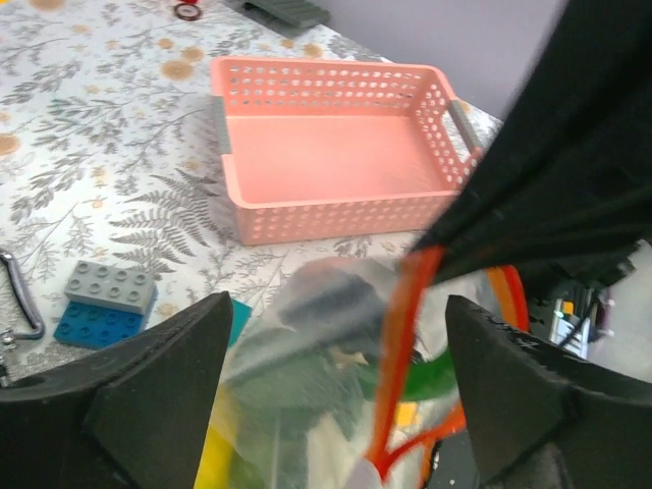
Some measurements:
Input: What distance separates pixel 645,164 from pixel 1,74? (Unit: millimetres) Roughly is fine.
Output: 645mm
Input: What distance separates pixel 411,210 from pixel 491,62? (Unit: millimetres) Roughly is fine.
Output: 364mm
Input: What distance separates pixel 449,246 from pixel 494,192? (Unit: millimetres) Roughly is fine.
Output: 24mm
Input: Which of pixel 645,164 and pixel 449,246 is at the front, depth-wise?
Output: Pixel 645,164
Input: So is pixel 1,74 further from the camera than 1000mm, would you say? Answer yes or no.
Output: No
Input: I'm trying to tell which is farther from the camera, pixel 491,62 or pixel 411,210.
Output: Pixel 491,62
Input: Identify the one closer to the camera: pixel 101,406 or pixel 494,192.
Output: Pixel 101,406
